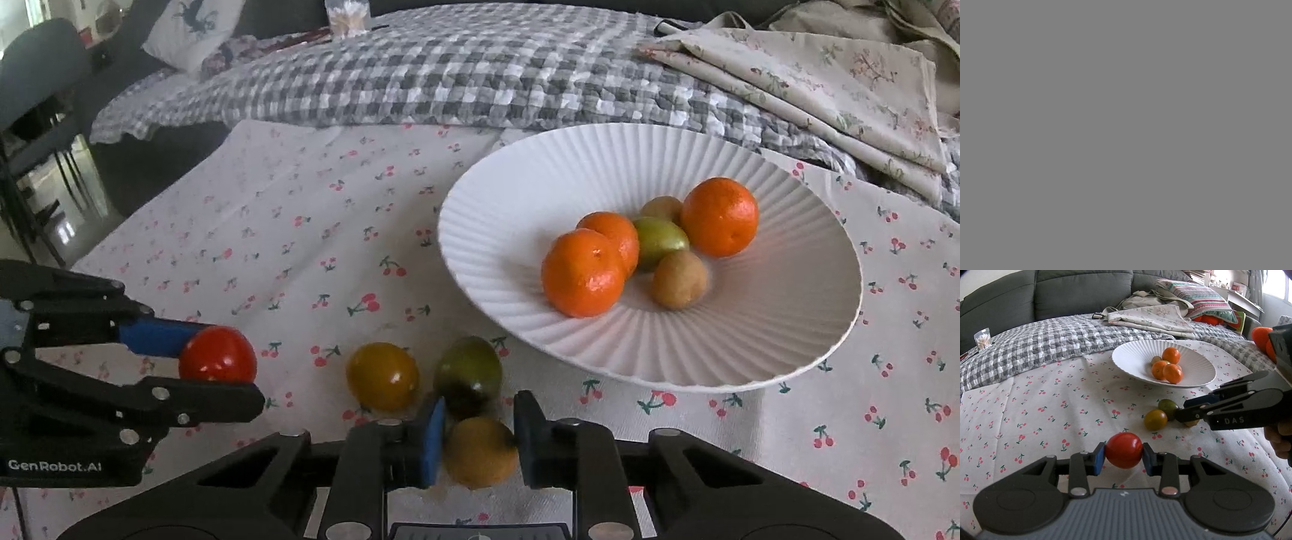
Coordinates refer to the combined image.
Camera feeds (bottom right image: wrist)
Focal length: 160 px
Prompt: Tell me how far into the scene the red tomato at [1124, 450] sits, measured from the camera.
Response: 128 mm

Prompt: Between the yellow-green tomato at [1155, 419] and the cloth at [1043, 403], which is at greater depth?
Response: The cloth

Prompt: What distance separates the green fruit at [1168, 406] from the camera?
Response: 215 mm

